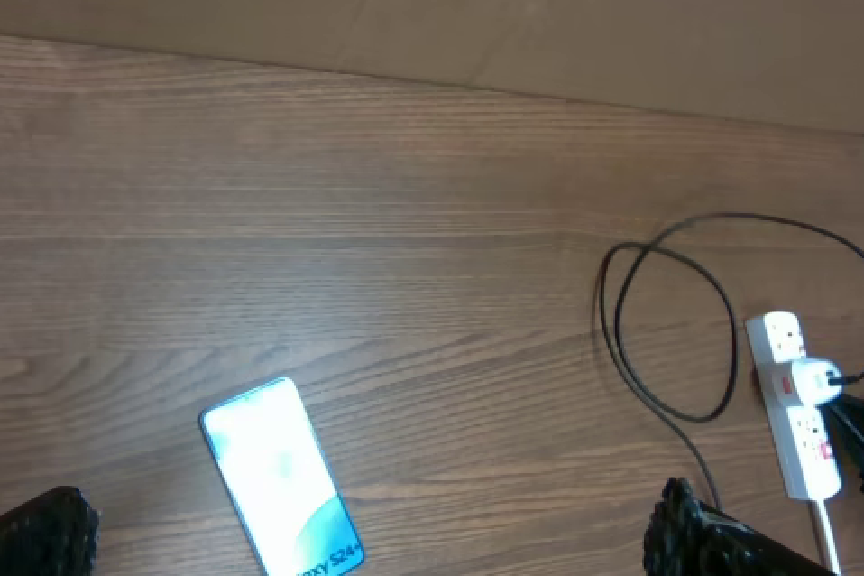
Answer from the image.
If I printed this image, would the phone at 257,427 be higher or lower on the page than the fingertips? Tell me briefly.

The phone at 257,427 is higher in the image.

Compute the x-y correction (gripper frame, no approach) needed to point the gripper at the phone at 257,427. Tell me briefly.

Move 9.5 cm to the left and 20.4 cm down.

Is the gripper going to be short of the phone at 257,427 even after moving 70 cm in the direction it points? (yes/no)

No

